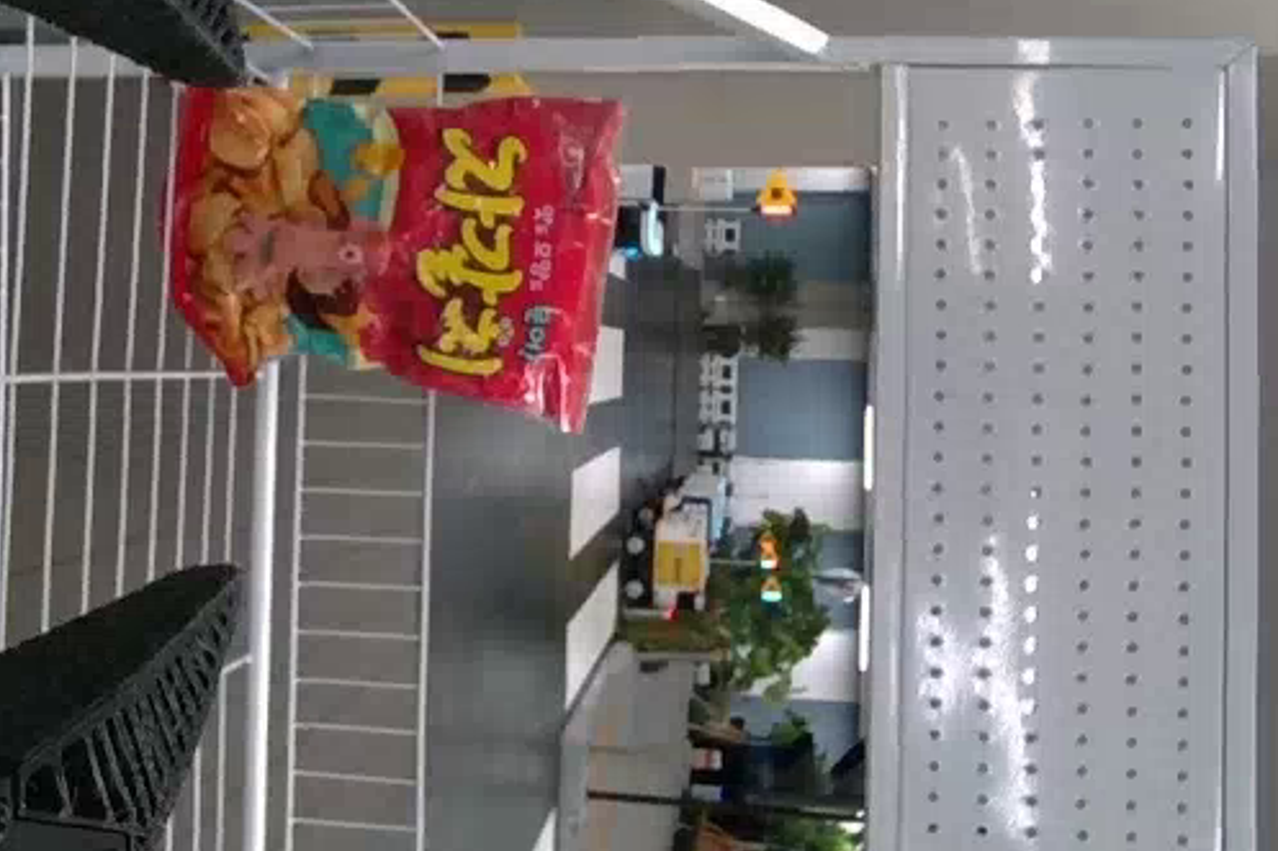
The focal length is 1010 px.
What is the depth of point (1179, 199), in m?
0.523
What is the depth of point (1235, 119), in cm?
52.3
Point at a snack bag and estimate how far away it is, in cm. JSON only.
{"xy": [423, 245], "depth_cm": 47.5}
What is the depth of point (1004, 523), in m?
0.525
